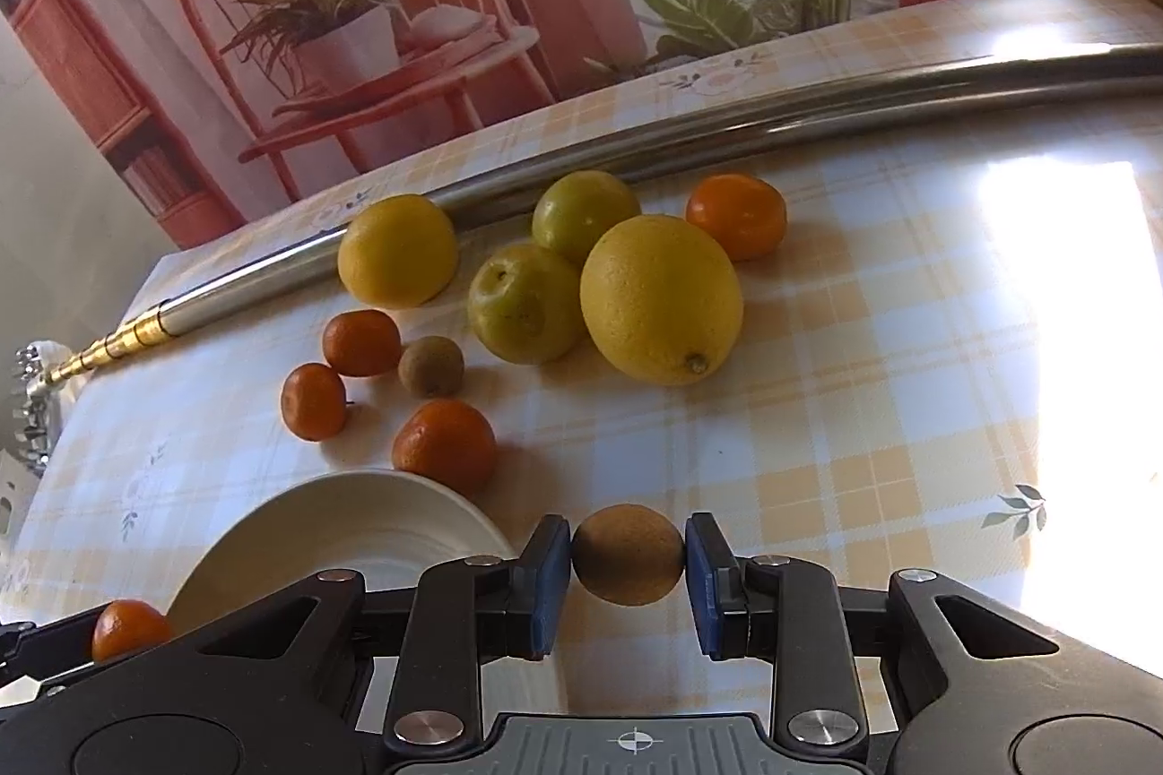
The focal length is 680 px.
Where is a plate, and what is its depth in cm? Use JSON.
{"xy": [345, 538], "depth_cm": 24.2}
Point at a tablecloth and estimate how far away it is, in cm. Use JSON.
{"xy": [1061, 331], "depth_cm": 19.8}
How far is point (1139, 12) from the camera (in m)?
0.301
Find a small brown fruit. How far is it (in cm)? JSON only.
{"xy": [626, 546], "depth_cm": 12.9}
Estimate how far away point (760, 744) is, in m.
0.056
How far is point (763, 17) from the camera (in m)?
0.624
